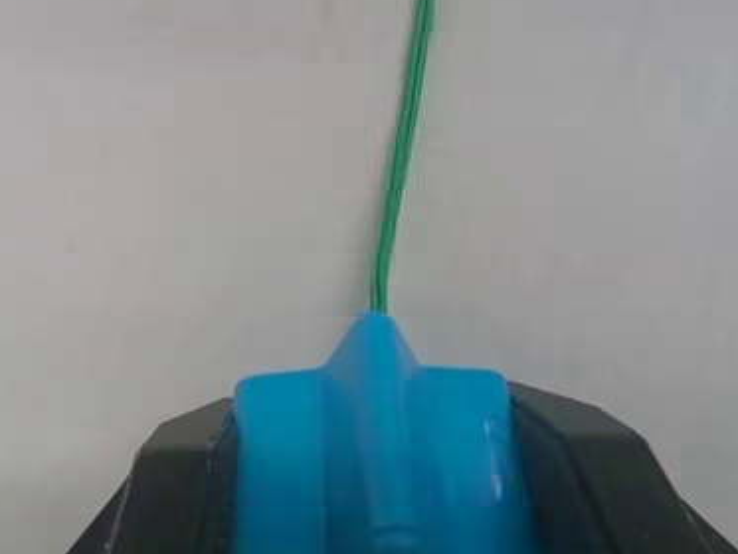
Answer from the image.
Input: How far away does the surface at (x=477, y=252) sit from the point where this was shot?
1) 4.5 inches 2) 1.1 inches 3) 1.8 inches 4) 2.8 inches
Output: 1)
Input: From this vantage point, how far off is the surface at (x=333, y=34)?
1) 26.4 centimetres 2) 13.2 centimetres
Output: 2)
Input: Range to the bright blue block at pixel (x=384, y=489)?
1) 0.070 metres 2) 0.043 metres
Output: 1)
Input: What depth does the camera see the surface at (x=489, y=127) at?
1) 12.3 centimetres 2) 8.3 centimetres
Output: 1)
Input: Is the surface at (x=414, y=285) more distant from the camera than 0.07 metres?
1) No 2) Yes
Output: 2)
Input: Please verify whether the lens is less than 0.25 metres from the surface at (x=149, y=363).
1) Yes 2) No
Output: 1)
